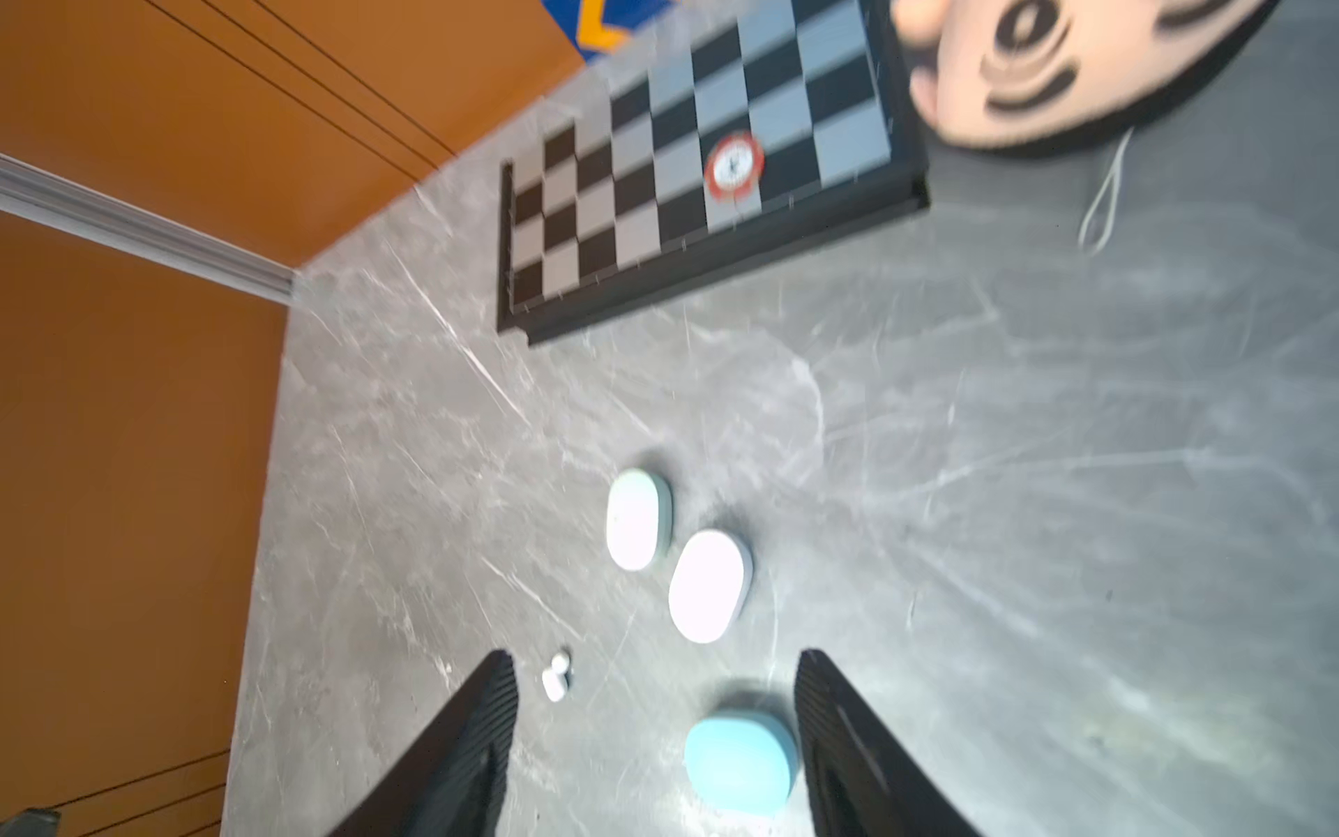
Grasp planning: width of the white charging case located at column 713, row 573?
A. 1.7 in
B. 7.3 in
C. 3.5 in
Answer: A
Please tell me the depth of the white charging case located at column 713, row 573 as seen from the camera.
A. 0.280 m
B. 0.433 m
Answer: A
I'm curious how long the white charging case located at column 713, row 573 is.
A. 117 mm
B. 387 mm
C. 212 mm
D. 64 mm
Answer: D
